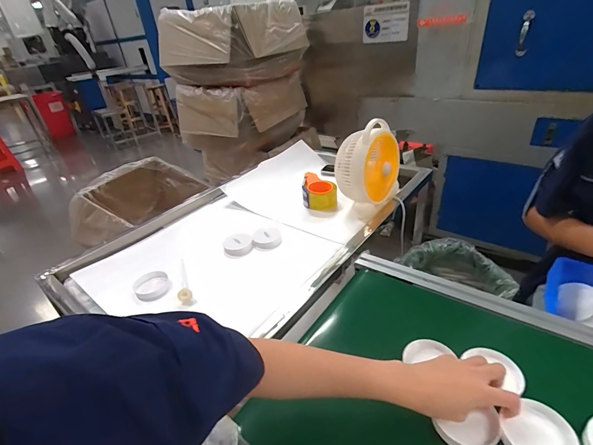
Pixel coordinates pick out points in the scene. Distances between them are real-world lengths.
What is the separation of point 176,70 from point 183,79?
5.7 centimetres

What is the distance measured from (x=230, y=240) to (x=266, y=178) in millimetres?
378

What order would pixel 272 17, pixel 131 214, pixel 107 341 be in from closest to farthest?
1. pixel 107 341
2. pixel 272 17
3. pixel 131 214

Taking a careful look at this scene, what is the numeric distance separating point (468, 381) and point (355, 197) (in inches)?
22.33

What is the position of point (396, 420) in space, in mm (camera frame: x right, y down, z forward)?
(137, 272, 445)

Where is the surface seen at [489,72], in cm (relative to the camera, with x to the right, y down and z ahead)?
(95.0, -74.0, 159.4)

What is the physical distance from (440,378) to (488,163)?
1506mm

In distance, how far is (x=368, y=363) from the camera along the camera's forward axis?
406 mm

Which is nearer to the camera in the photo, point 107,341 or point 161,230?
point 107,341

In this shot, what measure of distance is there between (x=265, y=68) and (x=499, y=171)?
125.7 cm

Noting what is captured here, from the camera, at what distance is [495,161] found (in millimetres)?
1579

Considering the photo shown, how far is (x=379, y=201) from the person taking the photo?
0.95m

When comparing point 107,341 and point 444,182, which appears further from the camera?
point 444,182

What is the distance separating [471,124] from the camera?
1.51m

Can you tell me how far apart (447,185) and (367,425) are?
1550 mm

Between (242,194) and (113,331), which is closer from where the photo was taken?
(113,331)

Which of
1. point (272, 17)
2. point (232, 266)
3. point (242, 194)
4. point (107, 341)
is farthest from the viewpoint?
point (272, 17)

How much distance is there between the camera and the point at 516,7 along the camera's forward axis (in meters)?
1.35

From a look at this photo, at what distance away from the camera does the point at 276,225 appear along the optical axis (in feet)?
3.01

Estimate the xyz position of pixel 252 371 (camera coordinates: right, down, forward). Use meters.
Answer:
(-0.050, 0.168, 0.366)

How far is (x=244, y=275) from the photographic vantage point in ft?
2.78

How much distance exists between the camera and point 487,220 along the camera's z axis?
5.683 ft

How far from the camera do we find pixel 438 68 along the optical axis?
1.45 m
